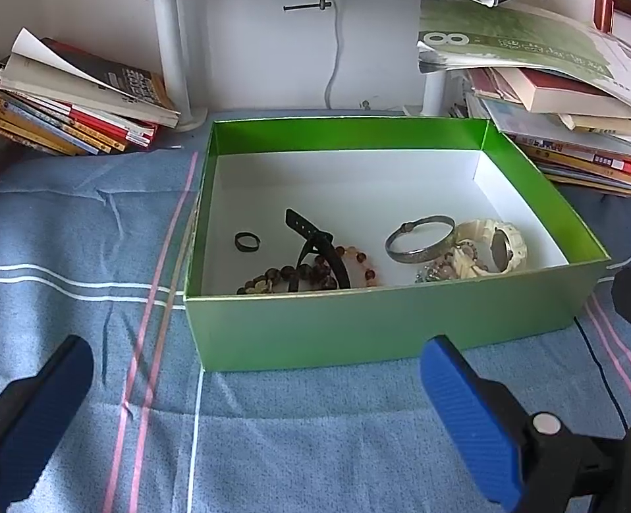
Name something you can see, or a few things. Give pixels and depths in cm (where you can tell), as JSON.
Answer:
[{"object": "black strap", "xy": [318, 243], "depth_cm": 29.9}, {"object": "blue striped cloth", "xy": [45, 267], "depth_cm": 28.5}, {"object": "dark ring", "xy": [247, 240]}, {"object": "green box", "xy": [387, 326], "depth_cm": 22.3}, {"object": "silver bangle", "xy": [418, 240]}, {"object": "cream watch", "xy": [496, 245], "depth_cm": 30.5}]

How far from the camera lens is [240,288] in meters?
0.28

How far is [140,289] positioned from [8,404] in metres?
0.23

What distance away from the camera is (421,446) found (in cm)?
21.1

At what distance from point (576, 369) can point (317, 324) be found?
202mm

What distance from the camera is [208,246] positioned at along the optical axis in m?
0.30

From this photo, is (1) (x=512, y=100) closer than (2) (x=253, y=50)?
Yes

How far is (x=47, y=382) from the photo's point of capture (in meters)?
0.07

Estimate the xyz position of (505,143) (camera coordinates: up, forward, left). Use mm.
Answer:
(100, 341, -182)

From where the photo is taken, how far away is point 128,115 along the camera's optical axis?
1.290ft

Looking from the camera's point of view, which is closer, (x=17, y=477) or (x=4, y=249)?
(x=17, y=477)

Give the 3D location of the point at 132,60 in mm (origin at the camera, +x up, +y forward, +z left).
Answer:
(276, 479, 251)

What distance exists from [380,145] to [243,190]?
136 mm

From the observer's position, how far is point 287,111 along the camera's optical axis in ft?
1.82

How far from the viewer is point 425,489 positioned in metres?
0.19

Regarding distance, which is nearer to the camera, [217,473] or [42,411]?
[42,411]

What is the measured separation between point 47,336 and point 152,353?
7.9cm

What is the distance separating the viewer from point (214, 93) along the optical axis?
1.766ft
